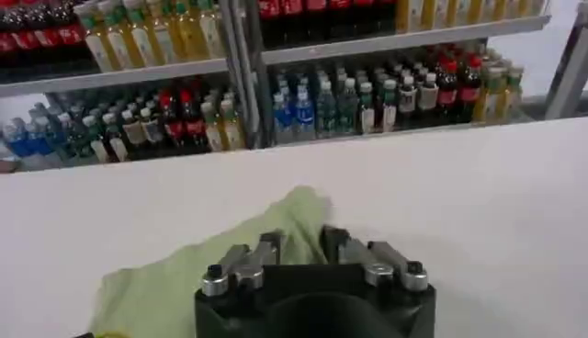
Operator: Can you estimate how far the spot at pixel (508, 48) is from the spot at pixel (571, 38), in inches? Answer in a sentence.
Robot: It's about 7.0 inches.
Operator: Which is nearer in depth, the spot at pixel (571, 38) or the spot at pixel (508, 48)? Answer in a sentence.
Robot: The spot at pixel (571, 38) is closer to the camera.
